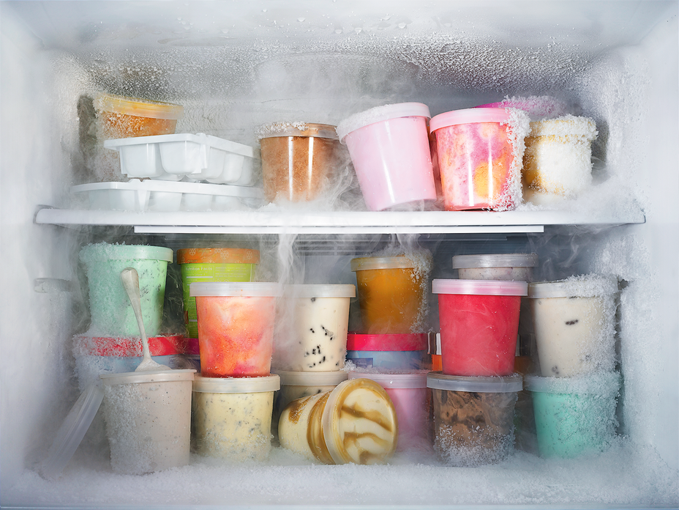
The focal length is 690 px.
What's the z-distance of the spoon in container located at (136, 306) from the camera?
76.8 cm.
What's the length of the vector from the white ice cube tray located at (169, 196) to the red plastic lid located at (127, 345)?
17.5 cm.
Straight-line distance, the spoon in container located at (136, 306) to the pink container with frost located at (391, 154)?
33.0 cm.
Need depth of the round plastic tub located at (342, 424) from the camera.
72.9 cm.
Q: distance between the mint green container located at (574, 412) and the round plastic tub located at (342, 424)?
25.6 cm.
If I'm looking through this camera, how far away is the white ice cube tray located at (169, 196)?
79.2 cm.
dist point (600, 415) to point (410, 24)?
46.8 cm.
Give an estimate of the distance between point (669, 34) and point (581, 140).
13.5 cm.
